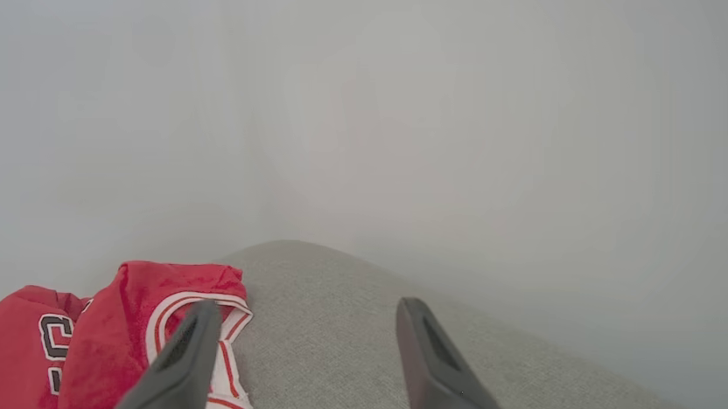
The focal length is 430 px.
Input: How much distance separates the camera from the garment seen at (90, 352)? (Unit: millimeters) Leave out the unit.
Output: 270
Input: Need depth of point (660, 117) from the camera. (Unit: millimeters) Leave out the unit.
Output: 388
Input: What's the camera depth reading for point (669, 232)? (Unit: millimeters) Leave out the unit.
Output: 409
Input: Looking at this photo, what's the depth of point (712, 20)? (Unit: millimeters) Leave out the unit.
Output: 348
